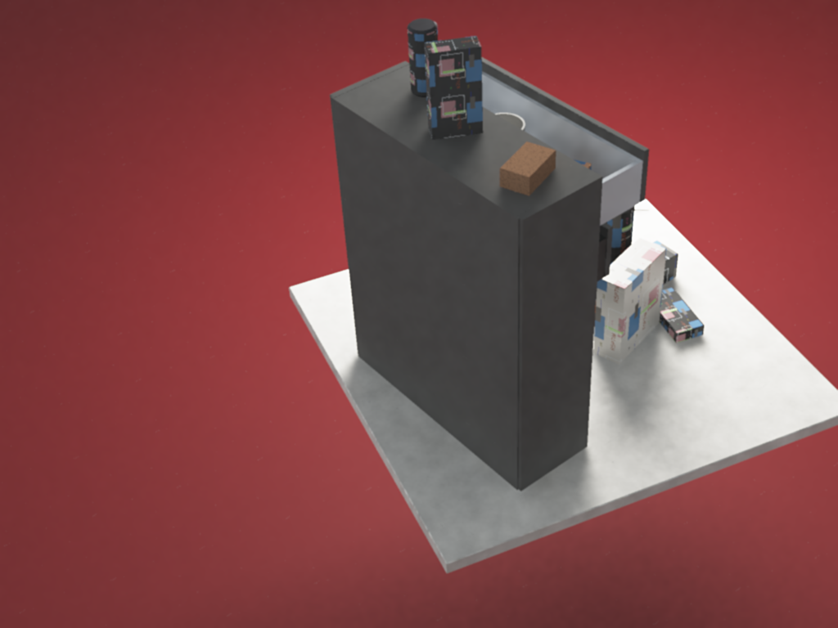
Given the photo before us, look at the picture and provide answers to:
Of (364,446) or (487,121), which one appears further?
(364,446)

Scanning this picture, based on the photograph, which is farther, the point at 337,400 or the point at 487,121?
the point at 337,400

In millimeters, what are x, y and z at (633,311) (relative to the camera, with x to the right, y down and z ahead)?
(444, -4, 2635)

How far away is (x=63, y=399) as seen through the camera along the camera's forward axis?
3736 millimetres

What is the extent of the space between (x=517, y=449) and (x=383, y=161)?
1.919ft

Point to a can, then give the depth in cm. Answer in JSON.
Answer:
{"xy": [416, 52], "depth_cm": 224.9}

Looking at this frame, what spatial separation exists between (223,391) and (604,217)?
5.958ft

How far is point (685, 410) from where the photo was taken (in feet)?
8.446

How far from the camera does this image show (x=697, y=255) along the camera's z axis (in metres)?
2.952

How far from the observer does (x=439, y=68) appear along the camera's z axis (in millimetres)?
2113

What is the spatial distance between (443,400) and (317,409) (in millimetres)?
1197

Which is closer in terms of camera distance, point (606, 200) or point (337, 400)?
point (606, 200)

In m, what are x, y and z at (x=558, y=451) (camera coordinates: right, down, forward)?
(0.268, 0.265, 2.450)

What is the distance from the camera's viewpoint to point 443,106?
7.091 feet

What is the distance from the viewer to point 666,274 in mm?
2864

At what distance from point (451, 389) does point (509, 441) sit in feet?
0.551

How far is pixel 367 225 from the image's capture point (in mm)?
2438

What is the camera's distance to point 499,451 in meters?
2.422
